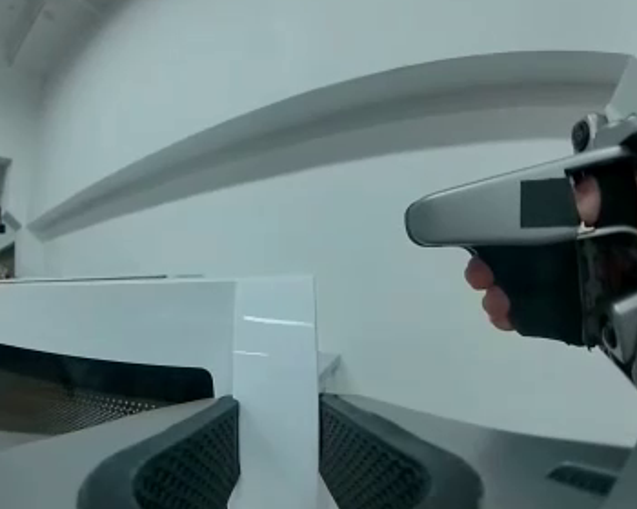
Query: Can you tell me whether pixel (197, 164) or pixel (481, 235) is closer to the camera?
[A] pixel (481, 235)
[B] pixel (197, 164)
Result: A
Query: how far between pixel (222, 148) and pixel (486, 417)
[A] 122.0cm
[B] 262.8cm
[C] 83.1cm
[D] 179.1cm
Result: A
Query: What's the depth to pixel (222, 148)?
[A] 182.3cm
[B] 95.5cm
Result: B
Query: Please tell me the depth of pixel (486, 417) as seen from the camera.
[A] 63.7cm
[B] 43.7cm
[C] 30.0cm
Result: A
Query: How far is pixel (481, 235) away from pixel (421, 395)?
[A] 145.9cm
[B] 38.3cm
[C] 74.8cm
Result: C
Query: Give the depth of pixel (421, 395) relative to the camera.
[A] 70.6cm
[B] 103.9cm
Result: A
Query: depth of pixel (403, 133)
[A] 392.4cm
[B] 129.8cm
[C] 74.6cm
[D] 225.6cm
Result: C
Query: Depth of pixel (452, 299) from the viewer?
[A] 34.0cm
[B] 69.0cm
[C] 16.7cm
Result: B
